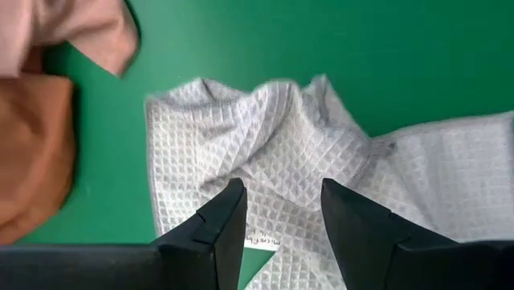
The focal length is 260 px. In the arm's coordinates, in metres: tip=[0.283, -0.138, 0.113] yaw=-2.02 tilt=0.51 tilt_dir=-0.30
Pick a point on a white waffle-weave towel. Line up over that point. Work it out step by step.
White waffle-weave towel: at (322, 153)
Spot straight below the gripper: (283, 192)
Offset right in the image ≈ 0.027 m
Offset up in the image ≈ 0.025 m
Image right, in the arm's axes = (cos(yaw), sin(yaw)) = (cos(-2.02), sin(-2.02)) = (-0.434, -0.901)
Image up, in the arm's axes = (-sin(yaw), cos(yaw)) = (0.901, -0.434)
Move = offset right × image right + offset up × image up = 0.027 × (-0.434, -0.901) + 0.025 × (0.901, -0.434) = (0.011, -0.035) m
New position = tip + move = (0.283, -0.138) + (0.011, -0.035) = (0.294, -0.173) m
Length of the move = √(0.011² + (-0.035)²) = 0.037 m
Lined up to begin with (within 0.02 m)? 0.037 ≥ 0.02, so no
